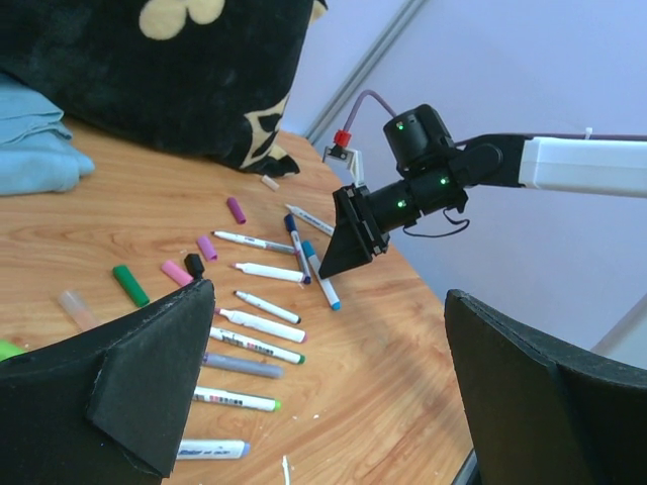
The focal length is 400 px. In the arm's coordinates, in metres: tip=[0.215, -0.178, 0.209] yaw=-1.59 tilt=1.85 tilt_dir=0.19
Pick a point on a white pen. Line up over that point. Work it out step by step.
White pen: at (244, 318)
Going straight down, the gripper lands: below the image
Error right in the image ≈ 0.033 m
Error up in the image ≈ 0.187 m
Image right, in the arm's axes = (cos(yaw), sin(yaw)) = (cos(-1.59), sin(-1.59)) = (-0.019, -1.000)
Image up, in the arm's axes = (-sin(yaw), cos(yaw)) = (1.000, -0.019)
Move = error right × image right + error up × image up = 0.033 × (-0.019, -1.000) + 0.187 × (1.000, -0.019) = (0.186, -0.037) m
Goal = tip + move = (0.215, -0.178) + (0.186, -0.037) = (0.401, -0.215) m
Distance to move = √(0.186² + (-0.037)²) = 0.190 m
Lined up to begin with (within 0.02 m)? 0.190 ≥ 0.02, so no
